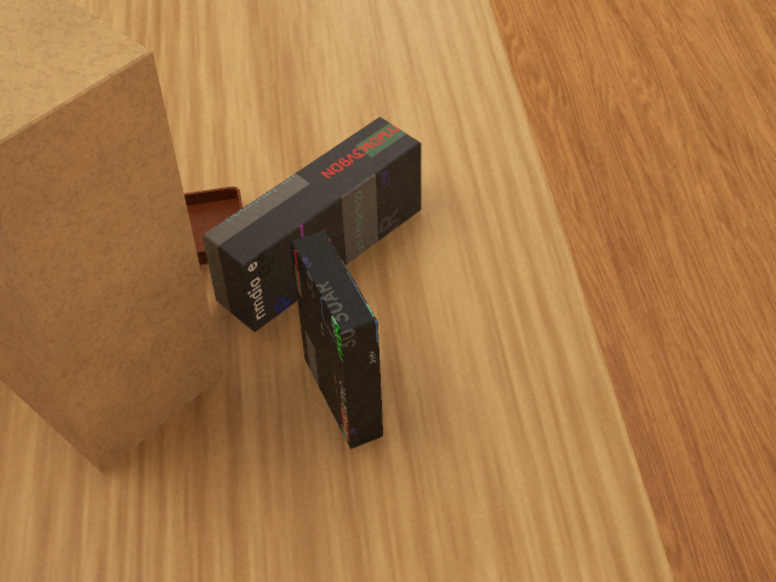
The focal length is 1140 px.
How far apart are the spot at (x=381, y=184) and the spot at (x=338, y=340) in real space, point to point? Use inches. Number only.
5.4

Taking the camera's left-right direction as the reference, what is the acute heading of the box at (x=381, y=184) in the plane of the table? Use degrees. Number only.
45

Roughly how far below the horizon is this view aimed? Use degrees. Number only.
49

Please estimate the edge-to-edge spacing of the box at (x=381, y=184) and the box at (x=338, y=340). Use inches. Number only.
1.2

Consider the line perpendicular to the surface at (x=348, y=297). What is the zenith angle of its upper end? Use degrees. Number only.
0

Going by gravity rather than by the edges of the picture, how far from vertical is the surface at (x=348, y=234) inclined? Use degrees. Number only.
0

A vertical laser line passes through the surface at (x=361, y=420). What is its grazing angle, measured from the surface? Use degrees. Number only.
0

